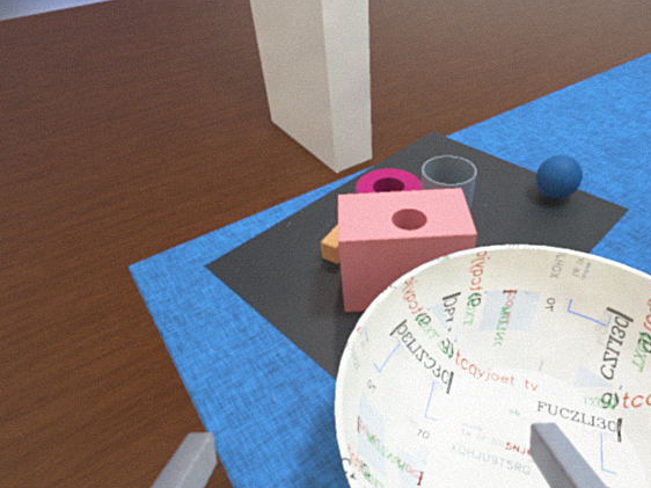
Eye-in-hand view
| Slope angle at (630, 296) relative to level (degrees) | 80 degrees |
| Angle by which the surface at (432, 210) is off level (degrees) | 0 degrees |
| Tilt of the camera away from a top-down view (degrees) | 50 degrees |
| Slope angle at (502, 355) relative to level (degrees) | 46 degrees |
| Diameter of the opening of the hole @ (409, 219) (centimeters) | 2.6 cm |
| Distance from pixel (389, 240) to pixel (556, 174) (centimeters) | 21.7 cm |
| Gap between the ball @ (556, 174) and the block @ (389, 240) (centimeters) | 12.7 cm |
